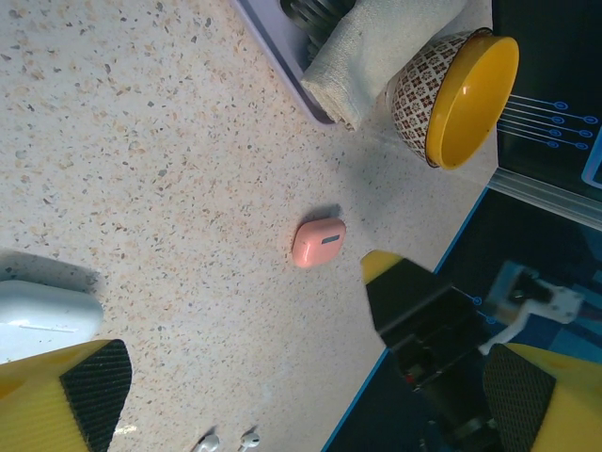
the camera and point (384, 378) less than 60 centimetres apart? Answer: Nope
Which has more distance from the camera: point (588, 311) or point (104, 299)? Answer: point (588, 311)
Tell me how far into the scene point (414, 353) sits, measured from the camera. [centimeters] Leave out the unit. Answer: 25.5
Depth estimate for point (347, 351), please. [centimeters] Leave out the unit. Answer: 57.8
